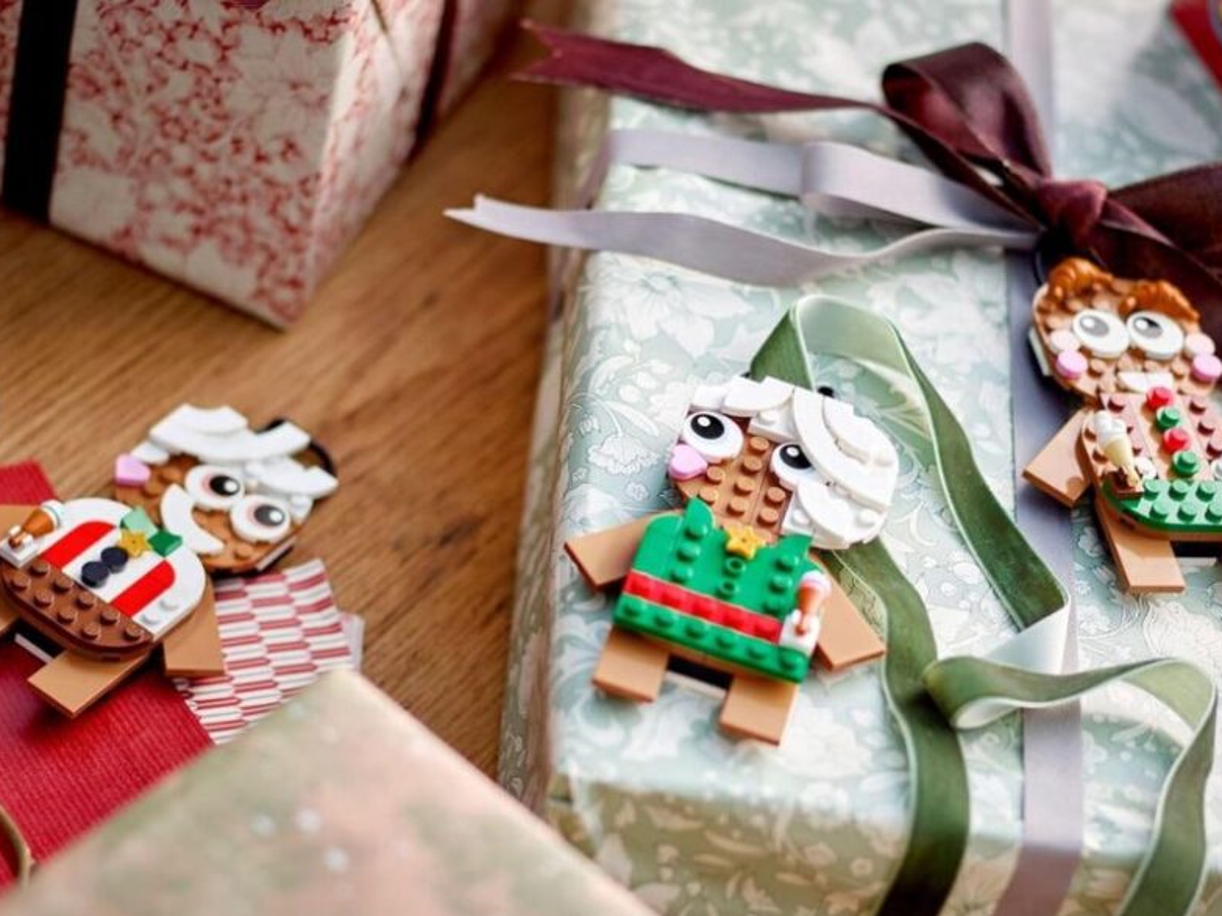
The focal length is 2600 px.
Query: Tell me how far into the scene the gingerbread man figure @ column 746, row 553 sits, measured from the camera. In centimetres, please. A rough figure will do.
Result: Around 61 cm.
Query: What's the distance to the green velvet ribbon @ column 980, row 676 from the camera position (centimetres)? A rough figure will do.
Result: Around 60 cm.
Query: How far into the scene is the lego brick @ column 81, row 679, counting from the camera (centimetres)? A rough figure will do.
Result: Around 64 cm.
